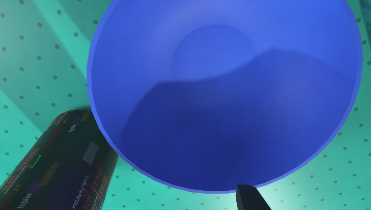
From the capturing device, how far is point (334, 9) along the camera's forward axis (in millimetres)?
155

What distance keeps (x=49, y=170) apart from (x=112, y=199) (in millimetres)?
138

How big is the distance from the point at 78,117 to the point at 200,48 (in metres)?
0.11

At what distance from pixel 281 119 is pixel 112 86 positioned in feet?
0.44

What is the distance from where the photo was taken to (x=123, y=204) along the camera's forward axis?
0.29 metres

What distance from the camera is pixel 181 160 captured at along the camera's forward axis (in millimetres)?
225

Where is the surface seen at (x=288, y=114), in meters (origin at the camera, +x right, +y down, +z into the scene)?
(0.081, 0.007, 0.217)

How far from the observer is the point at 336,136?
25.4 cm

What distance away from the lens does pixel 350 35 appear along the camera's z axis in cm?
16.0

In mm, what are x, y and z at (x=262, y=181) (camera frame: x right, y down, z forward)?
(59, 58, 211)

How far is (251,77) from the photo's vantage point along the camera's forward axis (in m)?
0.22

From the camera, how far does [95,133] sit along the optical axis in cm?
21.4

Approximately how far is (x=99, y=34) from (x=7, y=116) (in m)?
0.15

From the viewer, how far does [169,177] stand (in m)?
0.21

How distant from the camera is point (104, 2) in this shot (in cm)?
19.7

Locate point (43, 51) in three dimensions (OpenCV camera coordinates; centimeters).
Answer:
(-11.2, -4.2, 21.4)

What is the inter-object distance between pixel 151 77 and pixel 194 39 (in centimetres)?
4.4

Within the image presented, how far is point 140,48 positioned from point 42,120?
0.393 ft
